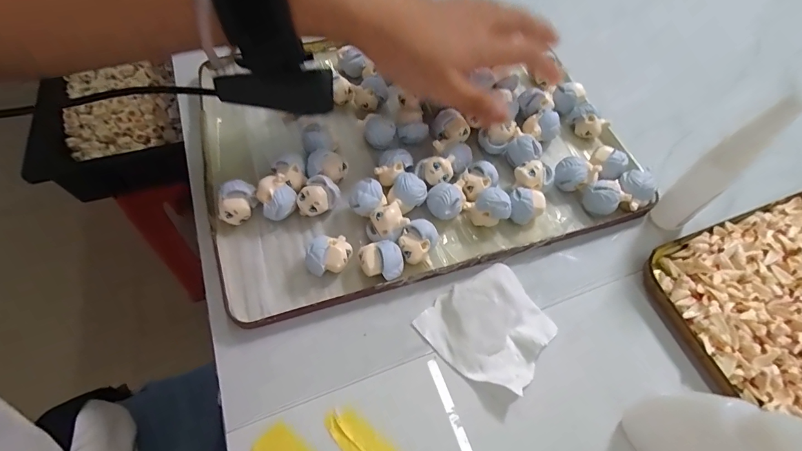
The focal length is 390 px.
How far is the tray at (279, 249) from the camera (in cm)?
28.7
